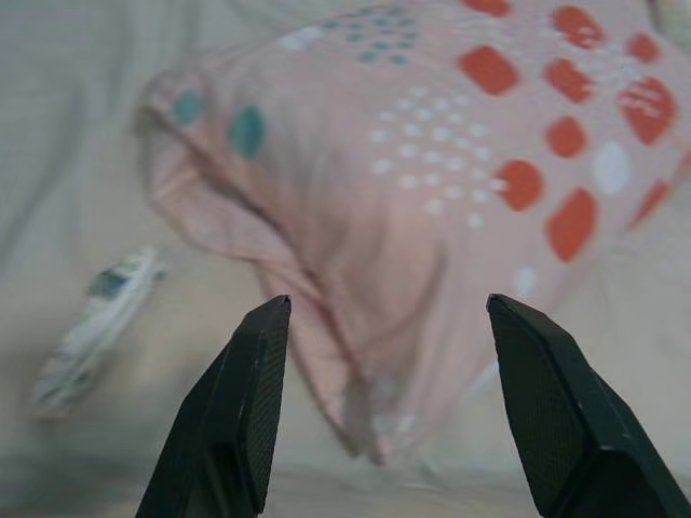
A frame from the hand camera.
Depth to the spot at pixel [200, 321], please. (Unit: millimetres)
368
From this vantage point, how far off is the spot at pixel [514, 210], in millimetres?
351
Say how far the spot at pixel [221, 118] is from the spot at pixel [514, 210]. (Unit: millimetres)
253
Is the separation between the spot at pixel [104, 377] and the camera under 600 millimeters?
Yes
